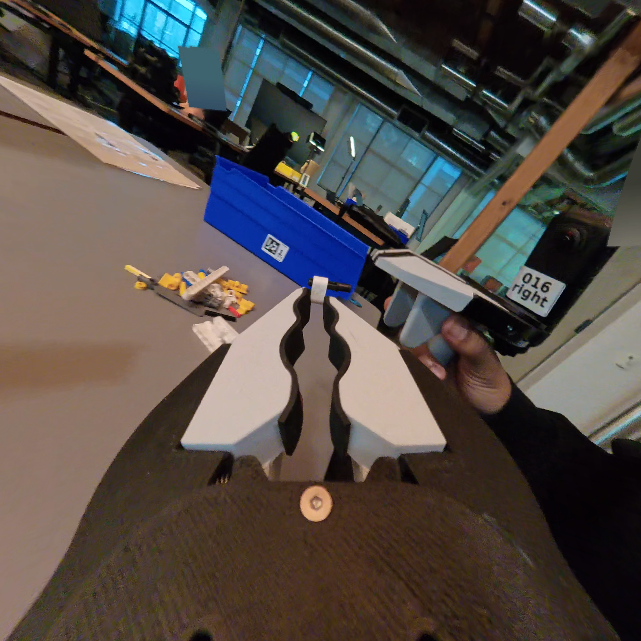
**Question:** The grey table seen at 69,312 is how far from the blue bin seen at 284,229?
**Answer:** about 0.31m

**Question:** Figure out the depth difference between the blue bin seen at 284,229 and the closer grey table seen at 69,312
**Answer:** about 0.25m

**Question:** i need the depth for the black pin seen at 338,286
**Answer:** about 0.15m

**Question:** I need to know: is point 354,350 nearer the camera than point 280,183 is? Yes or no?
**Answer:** yes

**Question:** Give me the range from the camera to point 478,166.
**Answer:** about 4.96m

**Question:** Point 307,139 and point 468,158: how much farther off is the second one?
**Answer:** about 1.39m

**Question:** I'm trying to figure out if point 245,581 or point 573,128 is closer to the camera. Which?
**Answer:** point 245,581

